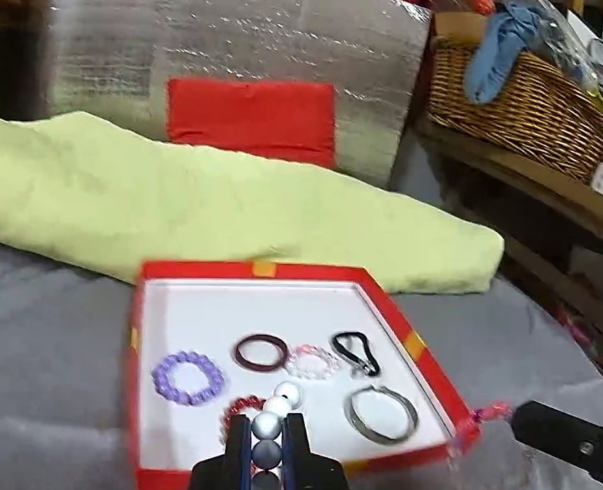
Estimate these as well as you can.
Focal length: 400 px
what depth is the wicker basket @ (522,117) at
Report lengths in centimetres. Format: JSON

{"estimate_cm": 70.2}

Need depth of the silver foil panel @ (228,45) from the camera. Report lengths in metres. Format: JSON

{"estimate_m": 0.894}

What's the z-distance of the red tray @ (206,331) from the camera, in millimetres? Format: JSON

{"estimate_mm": 360}

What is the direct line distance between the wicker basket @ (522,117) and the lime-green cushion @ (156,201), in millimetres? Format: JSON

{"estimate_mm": 704}

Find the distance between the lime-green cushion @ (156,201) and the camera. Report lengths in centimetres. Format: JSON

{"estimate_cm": 43.5}

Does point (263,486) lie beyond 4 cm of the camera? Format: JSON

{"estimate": true}

